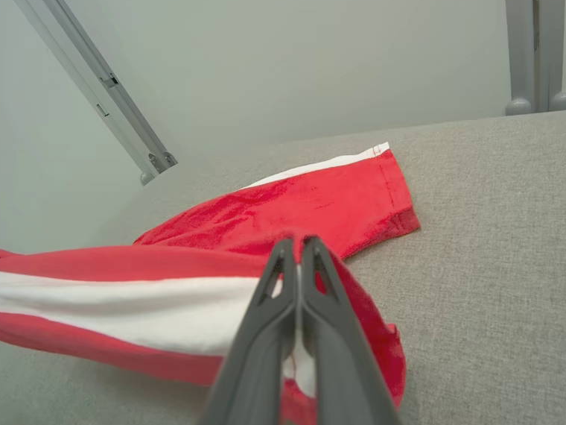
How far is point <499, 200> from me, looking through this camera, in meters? 0.290m
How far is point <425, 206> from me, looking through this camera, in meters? 0.317m
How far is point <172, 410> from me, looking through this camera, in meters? 0.275m
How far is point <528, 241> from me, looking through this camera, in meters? 0.250m
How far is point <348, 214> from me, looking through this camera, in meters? 0.336m
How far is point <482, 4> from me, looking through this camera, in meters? 0.563m
